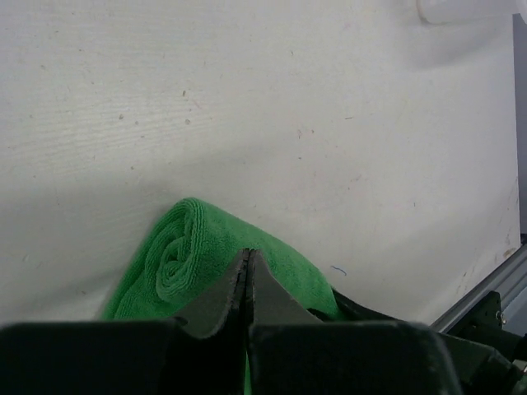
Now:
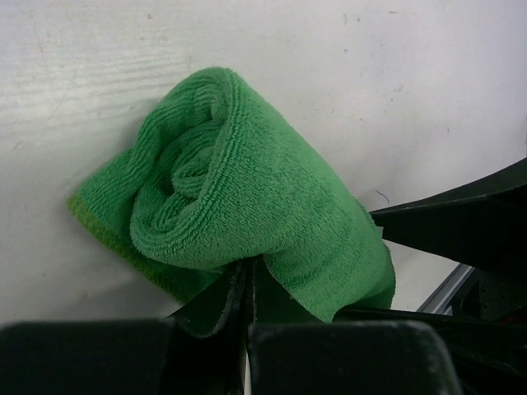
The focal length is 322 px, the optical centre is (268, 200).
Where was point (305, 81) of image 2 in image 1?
[260, 189]
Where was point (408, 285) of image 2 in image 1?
hidden
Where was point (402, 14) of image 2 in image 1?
[358, 117]
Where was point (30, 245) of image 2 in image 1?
hidden
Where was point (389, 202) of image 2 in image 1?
[346, 275]
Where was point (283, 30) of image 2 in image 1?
[240, 154]
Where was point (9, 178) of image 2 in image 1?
[33, 286]
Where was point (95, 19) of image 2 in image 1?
[94, 177]
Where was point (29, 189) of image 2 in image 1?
[45, 292]
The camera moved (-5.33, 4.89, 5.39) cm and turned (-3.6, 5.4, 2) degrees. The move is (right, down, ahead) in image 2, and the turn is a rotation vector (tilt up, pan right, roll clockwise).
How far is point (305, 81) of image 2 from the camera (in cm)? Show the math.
Same point in image 1: (260, 189)
Lens distortion: small
Without the rotation = (260, 189) rotated by (3.6, -5.4, -2) degrees = (229, 169)
Shift in y = 169 − 81 = 88 px
Pixels from centre = 169 − 200 = -31 px
Depth = (focal length × move down − pixels from centre × move ahead) ÷ shift = (322 × 4.89 − (-31) × 5.39) ÷ 88 = (1574.58 − (-167.09)) ÷ 88 = 1741.67 ÷ 88 = 19.8 cm
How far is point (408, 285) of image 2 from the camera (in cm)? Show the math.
Same point in image 1: hidden, so can't triangulate
Depth ≈ 30.4 cm
